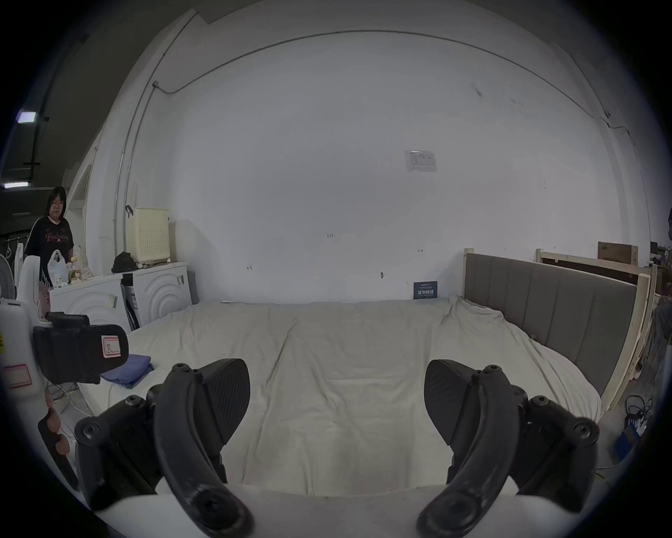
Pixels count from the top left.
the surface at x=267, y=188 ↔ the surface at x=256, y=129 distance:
57 centimeters.
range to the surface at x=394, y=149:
119 centimeters.
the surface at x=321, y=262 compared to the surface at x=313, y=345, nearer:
The surface at x=313, y=345.
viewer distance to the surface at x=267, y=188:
134 centimeters.
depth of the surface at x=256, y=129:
129 centimeters.
